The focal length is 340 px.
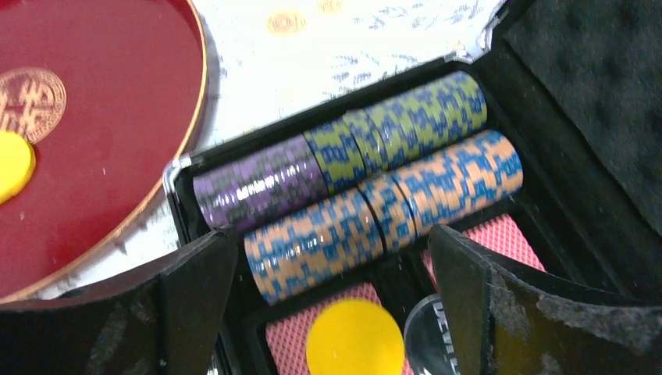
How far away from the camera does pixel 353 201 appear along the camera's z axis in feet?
0.579

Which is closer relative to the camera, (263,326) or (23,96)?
(263,326)

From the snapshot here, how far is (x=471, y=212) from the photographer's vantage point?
0.614ft

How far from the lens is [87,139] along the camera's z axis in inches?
9.50

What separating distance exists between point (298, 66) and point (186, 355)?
0.216m

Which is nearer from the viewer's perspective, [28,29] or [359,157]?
[359,157]

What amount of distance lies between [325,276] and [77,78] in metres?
0.251

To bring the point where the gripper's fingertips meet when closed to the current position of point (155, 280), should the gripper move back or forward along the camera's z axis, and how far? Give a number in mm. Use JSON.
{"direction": "back", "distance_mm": 63}

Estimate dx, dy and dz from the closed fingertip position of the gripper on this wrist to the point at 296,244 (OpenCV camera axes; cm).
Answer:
(-1.8, 0.8, 1.9)

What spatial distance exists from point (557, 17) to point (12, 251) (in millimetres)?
359

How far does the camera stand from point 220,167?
192mm

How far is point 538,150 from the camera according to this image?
0.617ft

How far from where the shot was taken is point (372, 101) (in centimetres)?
20.9

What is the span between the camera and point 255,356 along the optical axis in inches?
6.63

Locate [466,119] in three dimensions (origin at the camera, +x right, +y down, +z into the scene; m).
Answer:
(0.077, -0.042, 0.196)

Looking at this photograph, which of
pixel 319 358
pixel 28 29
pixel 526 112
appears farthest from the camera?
pixel 28 29

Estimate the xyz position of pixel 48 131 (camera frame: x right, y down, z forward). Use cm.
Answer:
(-21.0, -4.4, 24.4)

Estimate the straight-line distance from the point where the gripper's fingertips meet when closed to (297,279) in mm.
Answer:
37

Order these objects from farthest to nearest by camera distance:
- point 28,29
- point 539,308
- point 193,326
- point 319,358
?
point 28,29
point 319,358
point 193,326
point 539,308

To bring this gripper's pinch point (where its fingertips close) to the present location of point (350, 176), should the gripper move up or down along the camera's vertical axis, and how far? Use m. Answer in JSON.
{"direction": "up", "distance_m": 0.027}

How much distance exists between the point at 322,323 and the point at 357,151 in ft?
0.305

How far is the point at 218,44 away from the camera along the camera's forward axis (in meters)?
0.270

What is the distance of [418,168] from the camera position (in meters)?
0.184

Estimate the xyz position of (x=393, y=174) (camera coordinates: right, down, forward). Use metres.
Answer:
(0.032, -0.009, 0.185)

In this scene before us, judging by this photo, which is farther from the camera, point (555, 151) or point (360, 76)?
point (360, 76)

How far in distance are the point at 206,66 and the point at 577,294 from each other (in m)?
0.248

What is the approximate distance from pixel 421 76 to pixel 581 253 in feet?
0.439
